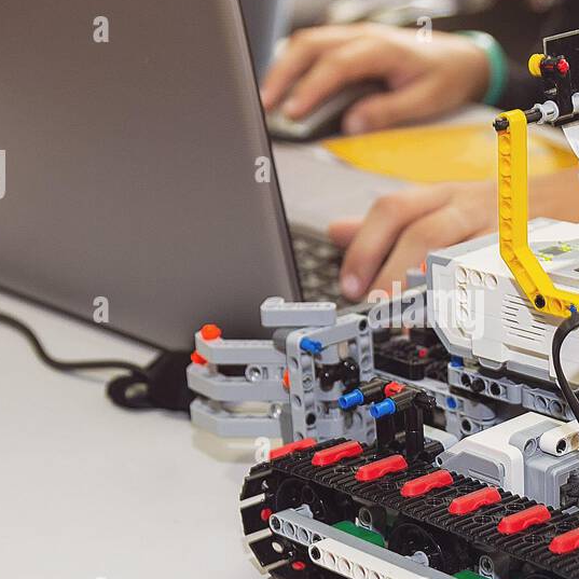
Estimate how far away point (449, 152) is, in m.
1.431
